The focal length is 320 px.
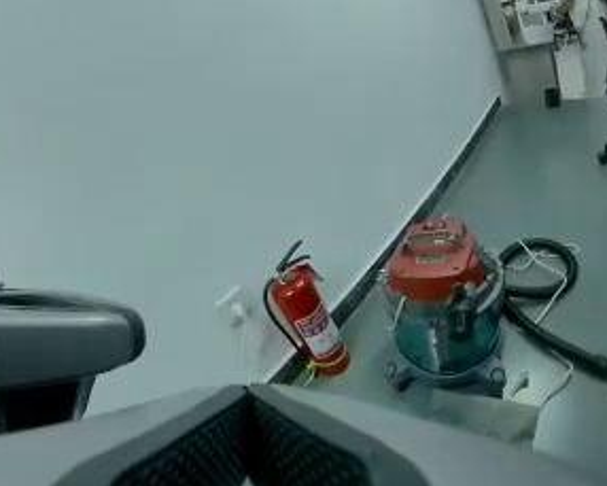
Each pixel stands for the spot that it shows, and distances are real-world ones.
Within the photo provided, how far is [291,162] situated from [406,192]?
686 millimetres

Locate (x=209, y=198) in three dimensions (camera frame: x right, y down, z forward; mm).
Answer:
(-251, -120, 821)

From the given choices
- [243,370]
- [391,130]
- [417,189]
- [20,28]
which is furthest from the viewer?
[417,189]

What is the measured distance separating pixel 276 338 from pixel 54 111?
92.2 cm

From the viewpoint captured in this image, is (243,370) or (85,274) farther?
(243,370)

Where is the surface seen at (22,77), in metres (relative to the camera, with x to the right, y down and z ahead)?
(-0.596, -0.363, 0.475)

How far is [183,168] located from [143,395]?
0.635 metres

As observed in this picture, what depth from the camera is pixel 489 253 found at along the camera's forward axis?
2.568ft

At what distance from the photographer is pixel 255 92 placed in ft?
2.861

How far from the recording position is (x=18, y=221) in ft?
1.704

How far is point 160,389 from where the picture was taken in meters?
0.795

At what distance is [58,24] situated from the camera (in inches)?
19.69

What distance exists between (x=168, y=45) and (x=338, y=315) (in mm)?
1070

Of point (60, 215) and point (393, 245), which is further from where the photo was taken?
point (393, 245)

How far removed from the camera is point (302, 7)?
37.20 inches

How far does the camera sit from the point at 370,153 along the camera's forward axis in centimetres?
124.4

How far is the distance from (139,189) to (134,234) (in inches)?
4.35

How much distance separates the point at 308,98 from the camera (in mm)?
1005

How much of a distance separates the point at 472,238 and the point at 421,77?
1.068 metres

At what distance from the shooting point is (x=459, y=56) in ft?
5.774

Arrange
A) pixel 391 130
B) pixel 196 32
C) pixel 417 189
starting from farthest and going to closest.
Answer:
pixel 417 189, pixel 391 130, pixel 196 32

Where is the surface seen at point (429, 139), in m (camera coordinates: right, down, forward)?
(0.648, -0.515, 1.556)
